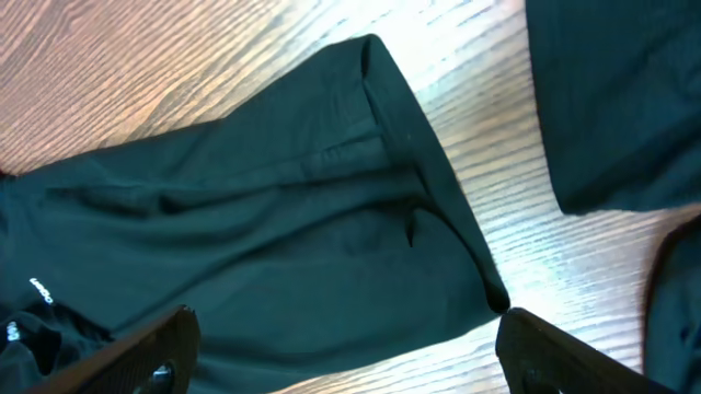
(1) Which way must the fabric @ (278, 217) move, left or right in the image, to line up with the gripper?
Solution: Right.
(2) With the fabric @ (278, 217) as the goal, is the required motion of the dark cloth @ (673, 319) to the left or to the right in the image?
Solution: Left.
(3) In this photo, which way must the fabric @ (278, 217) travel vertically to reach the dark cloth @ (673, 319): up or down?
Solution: Down.
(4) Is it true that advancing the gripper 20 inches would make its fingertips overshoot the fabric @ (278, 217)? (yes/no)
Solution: Yes.
